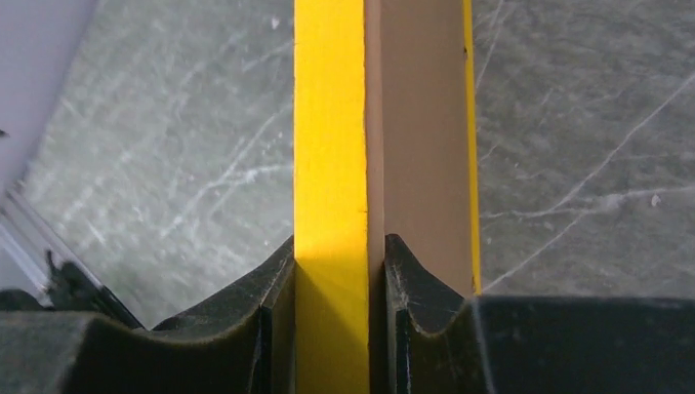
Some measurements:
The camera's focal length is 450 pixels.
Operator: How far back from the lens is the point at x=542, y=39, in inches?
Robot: 15.6 inches
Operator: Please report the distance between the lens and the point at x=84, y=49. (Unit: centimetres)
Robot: 68.7 centimetres
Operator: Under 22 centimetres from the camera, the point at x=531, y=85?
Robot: no
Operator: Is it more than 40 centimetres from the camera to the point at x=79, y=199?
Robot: yes
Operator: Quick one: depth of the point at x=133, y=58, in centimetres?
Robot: 63.7 centimetres
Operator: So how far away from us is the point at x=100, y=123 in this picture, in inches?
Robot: 26.1 inches
